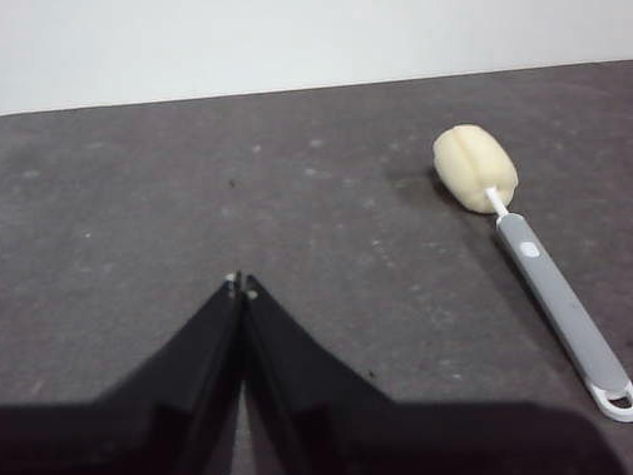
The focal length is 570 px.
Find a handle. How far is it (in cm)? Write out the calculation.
Position in the image: (596, 360)
Opposite edges: (554, 325), (584, 308)
Size in the image = sqrt((584 - 554)^2 + (325 - 308)^2) = 34 px
Actual size: about 1.9 cm
Depth = focal length * actual size / size in the image = 570 * 1.9 / 34 = 31.9 cm
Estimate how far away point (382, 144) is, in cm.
58.2
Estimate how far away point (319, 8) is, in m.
0.716
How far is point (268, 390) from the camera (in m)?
0.090
